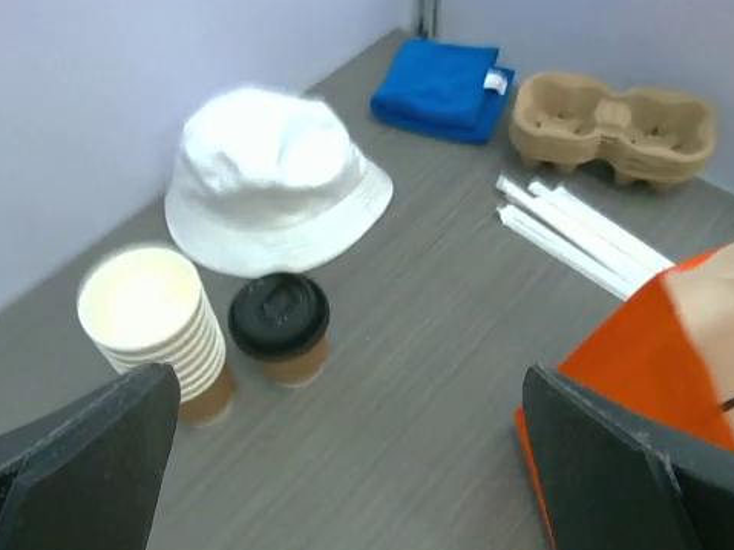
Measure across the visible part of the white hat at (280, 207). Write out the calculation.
Real span: about 20.5 cm
Opposite edges: (197, 110), (326, 261)
Apparent span = sqrt((326 - 197)^2 + (261 - 110)^2) = 199 px
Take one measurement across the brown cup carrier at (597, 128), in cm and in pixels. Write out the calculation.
Real span: about 21.1 cm
Opposite edges: (514, 115), (713, 148)
Apparent span = sqrt((713 - 514)^2 + (148 - 115)^2) = 202 px
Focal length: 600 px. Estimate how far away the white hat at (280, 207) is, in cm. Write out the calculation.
Depth = focal length * real span / apparent span = 600 * 20.5 / 199 = 61.8 cm
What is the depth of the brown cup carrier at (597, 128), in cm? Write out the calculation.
Depth = focal length * real span / apparent span = 600 * 21.1 / 202 = 62.7 cm
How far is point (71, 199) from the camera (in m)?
0.652
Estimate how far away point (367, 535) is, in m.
0.511
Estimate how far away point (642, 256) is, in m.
0.640
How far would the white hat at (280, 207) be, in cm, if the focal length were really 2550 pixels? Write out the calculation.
Depth = focal length * real span / apparent span = 2550 * 20.5 / 199 = 262.7 cm
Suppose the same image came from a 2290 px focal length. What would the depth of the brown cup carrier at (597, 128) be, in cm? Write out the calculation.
Depth = focal length * real span / apparent span = 2290 * 21.1 / 202 = 239.2 cm
